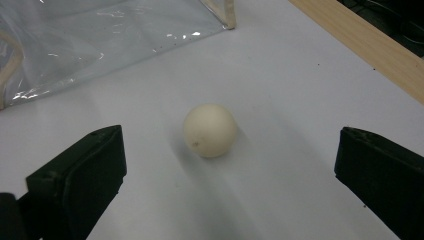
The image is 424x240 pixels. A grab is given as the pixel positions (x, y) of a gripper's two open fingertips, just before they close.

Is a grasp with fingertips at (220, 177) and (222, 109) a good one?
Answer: Yes

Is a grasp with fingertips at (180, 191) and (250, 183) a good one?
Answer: No

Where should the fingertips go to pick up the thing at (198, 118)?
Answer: [[170, 136], [247, 141]]

